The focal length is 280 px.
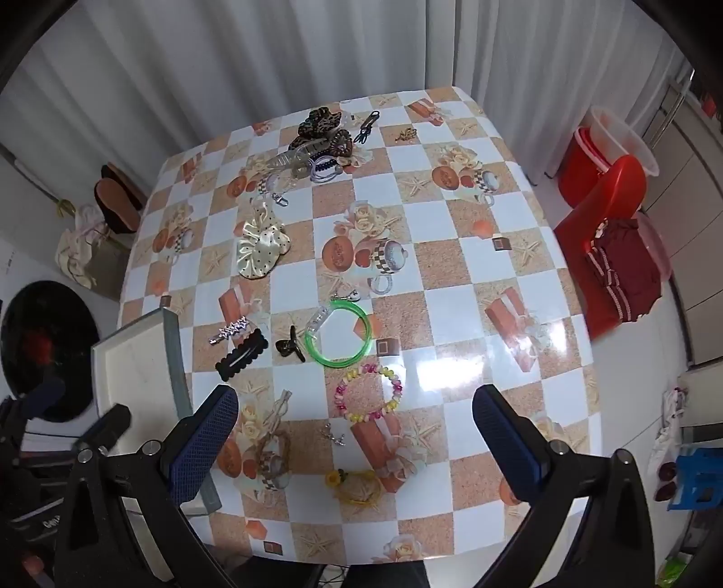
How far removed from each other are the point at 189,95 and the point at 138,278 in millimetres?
497

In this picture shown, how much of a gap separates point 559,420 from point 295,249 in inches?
15.93

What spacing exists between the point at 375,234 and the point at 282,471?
1.035ft

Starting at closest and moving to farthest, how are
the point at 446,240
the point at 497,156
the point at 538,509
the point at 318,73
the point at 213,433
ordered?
the point at 538,509
the point at 213,433
the point at 446,240
the point at 497,156
the point at 318,73

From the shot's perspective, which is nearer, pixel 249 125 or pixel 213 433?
pixel 213 433

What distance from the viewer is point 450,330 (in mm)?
304

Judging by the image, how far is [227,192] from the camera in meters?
0.424

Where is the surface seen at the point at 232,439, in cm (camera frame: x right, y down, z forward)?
(-15.1, 16.3, 29.6)

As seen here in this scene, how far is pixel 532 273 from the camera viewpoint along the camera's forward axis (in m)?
0.304

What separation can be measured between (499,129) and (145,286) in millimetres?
1089

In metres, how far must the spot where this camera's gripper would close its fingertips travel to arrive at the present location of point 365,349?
0.179

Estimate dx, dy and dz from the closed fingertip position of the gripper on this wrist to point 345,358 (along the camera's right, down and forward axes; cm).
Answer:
(-1.0, 1.9, 18.1)

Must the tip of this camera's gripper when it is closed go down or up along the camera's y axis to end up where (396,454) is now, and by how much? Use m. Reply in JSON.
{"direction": "down", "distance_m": 0.121}

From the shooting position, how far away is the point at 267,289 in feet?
1.153

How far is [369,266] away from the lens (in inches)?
13.42

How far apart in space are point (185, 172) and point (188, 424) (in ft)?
1.976

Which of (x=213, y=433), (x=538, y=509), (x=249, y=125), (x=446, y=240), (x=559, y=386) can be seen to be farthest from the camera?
(x=249, y=125)

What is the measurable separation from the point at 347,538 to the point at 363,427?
0.143 metres

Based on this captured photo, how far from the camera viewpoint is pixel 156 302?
0.372 metres

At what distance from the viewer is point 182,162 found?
48.8cm

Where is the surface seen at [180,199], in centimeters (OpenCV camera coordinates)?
(-34.3, -21.5, 44.1)

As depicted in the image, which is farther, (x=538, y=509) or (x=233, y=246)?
(x=233, y=246)

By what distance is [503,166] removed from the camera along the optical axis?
35.6 centimetres

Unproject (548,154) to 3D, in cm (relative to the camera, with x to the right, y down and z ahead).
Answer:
(79.0, -62.3, 79.2)

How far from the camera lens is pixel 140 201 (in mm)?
742

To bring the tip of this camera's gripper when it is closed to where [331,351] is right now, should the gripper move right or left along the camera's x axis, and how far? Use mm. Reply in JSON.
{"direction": "left", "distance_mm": 27}

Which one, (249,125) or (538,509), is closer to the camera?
(538,509)
